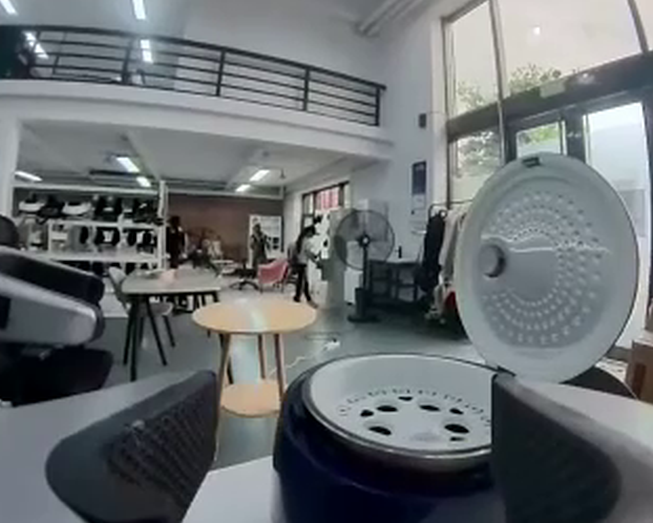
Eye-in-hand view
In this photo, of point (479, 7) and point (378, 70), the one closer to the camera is point (479, 7).
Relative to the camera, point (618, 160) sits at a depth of 8 ft.
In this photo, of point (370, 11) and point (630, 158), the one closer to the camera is point (630, 158).
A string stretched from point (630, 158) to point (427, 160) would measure 10 ft.
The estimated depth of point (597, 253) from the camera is 1 ft.
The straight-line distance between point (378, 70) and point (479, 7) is 8 ft.
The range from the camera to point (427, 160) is 16 ft.
